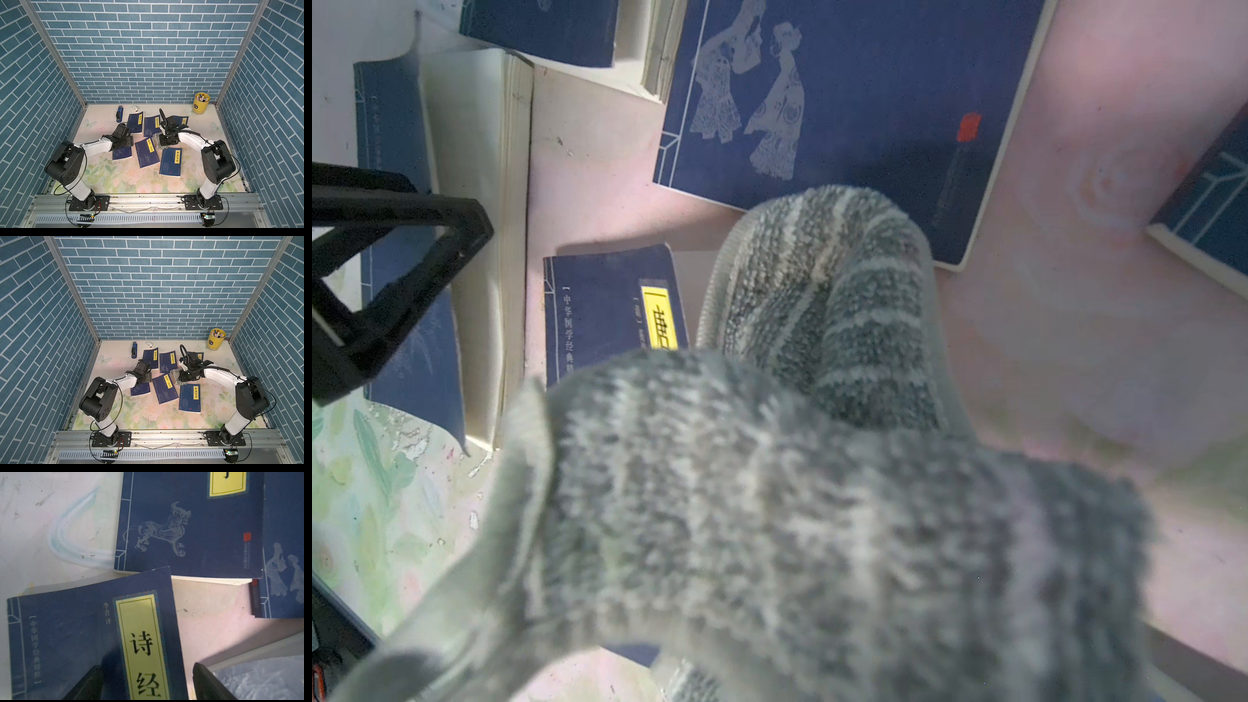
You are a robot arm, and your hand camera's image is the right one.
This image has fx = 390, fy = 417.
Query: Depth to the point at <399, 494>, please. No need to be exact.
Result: 29 cm.
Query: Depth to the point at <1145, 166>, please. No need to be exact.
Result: 12 cm.
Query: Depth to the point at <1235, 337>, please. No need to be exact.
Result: 11 cm.
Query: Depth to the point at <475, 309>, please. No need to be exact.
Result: 22 cm.
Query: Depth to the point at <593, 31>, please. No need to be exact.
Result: 17 cm.
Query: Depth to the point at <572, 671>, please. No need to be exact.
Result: 23 cm.
